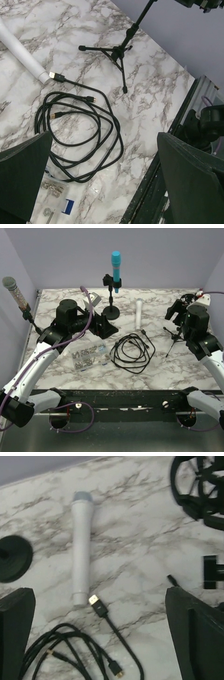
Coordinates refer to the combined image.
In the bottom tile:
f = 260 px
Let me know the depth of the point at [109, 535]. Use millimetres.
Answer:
514 mm.
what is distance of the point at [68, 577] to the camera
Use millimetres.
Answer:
504 mm.
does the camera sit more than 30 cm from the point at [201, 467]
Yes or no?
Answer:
No.
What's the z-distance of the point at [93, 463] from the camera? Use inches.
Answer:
23.6 in.
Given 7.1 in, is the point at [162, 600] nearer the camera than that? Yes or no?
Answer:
No.
